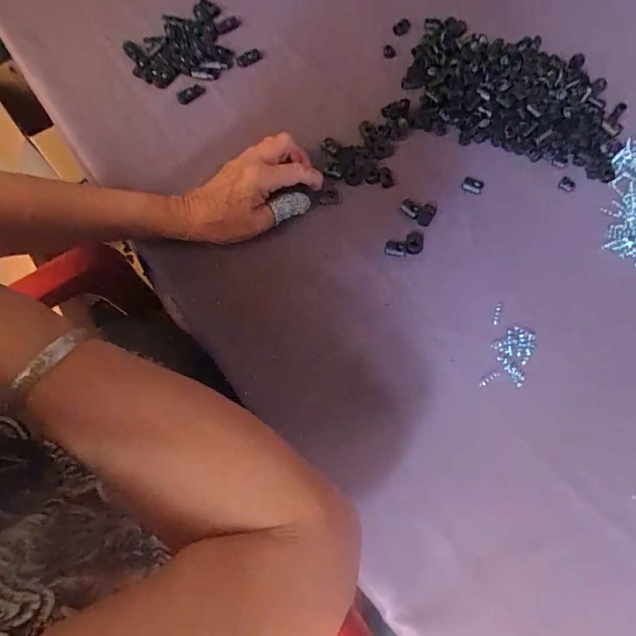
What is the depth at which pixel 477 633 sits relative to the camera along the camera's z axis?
0.322m

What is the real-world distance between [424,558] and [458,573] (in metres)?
0.028

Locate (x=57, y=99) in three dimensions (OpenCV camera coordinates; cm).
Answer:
(-28.7, -24.1, 49.1)

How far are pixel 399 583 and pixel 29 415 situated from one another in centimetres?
27.5

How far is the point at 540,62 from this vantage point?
1.696 ft

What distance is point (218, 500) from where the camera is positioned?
0.690 ft

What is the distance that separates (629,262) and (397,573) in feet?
1.197

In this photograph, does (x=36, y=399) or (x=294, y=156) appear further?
(x=294, y=156)

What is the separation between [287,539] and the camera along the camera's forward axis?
20.5cm

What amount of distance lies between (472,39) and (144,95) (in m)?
0.381

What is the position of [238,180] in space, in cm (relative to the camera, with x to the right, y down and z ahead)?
(-7.1, -12.2, 39.6)

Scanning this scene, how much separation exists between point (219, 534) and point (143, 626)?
0.053 meters

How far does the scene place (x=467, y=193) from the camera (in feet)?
1.521

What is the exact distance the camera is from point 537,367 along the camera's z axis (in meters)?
0.395

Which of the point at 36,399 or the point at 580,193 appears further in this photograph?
the point at 580,193

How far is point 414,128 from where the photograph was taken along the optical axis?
1.628 ft

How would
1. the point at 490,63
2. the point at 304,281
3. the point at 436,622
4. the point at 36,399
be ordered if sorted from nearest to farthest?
the point at 36,399 < the point at 436,622 < the point at 304,281 < the point at 490,63

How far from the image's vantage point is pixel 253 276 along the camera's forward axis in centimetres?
41.7

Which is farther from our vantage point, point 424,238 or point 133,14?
point 133,14

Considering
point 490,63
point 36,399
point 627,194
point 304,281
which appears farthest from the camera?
point 490,63

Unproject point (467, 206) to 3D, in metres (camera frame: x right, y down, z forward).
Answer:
(0.155, -0.116, 0.460)

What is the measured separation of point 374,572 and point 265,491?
0.171 metres

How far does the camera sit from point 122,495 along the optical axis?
214 millimetres
